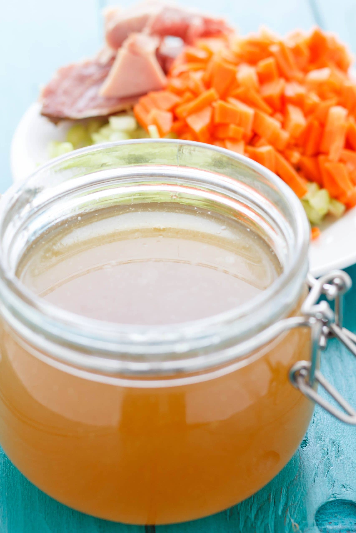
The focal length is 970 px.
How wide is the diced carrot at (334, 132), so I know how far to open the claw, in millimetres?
10mm
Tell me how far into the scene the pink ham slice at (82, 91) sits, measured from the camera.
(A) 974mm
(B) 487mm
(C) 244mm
B
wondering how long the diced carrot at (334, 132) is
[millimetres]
25mm
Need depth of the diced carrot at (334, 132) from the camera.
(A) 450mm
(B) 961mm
A
